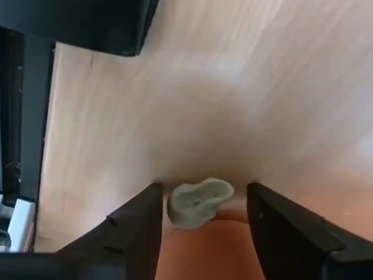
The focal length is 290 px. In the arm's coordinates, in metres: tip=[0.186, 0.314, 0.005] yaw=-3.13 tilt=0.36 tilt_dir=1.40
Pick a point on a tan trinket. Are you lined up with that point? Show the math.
Tan trinket: at (200, 202)
Spot straight below the gripper: (203, 192)
Gap right in the image ~ -0.002 m
Gap up in the image ~ 0.002 m
Image right, in the arm's axes = (cos(yaw), sin(yaw)) = (cos(-3.13), sin(-3.13)) = (-1.000, -0.012)
Image up, in the arm's axes = (-sin(yaw), cos(yaw)) = (0.012, -1.000)
Move = gap right * image right + gap up * image up = -0.002 * (-1.000, -0.012) + 0.002 * (0.012, -1.000) = (0.002, -0.002) m
Target = tip + move = (0.186, 0.314) + (0.002, -0.002) = (0.188, 0.312) m
Length of the move = sqrt(0.002**2 + (-0.002)**2) = 0.003 m
Lined up (within 0.02 m)? 0.003 < 0.02, so yes
